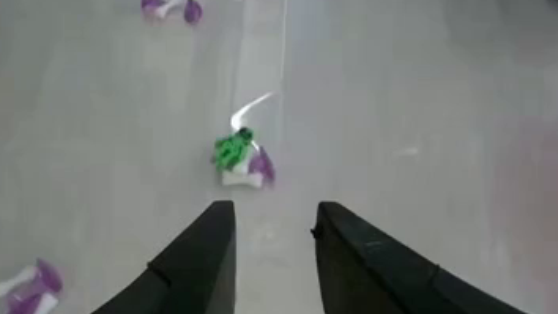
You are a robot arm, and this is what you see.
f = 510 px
(1) What's the distance from my viewpoint to the spot at pixel [544, 52] in inches? Just the number.
Solution: 14.5
(2) What's the distance from my viewpoint to the spot at pixel [505, 92] in inches? Just the number.
Solution: 13.8
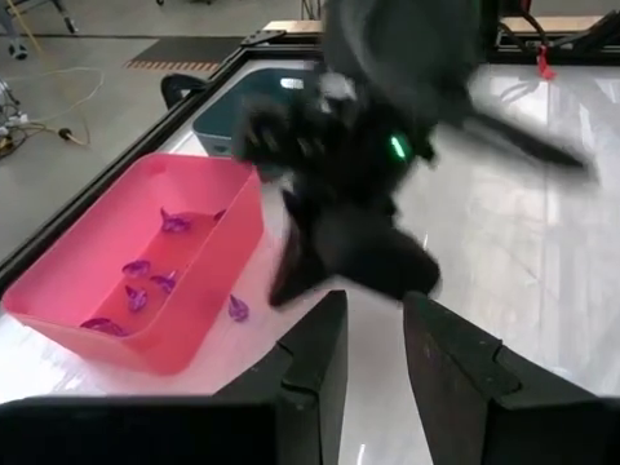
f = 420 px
(3) What's the distance from my viewpoint to the spot at pixel [332, 190] in inches? Just the number.
Solution: 9.3
(4) What's the distance from my viewpoint to the spot at pixel [110, 84] in inches? Just the number.
Solution: 116.6
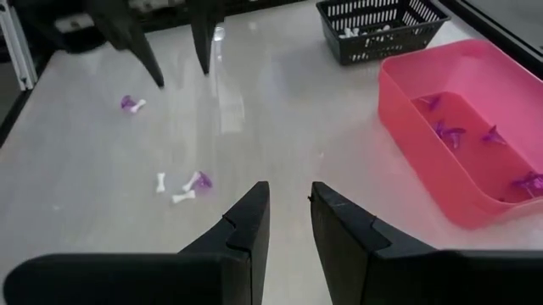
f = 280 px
(5) What's the distance from my viewpoint to the spot at pixel [390, 12] in inches? Just the number.
Solution: 17.3
(6) What's the distance from my viewpoint to the spot at pixel [313, 289] in inches? Just the number.
Solution: 9.0
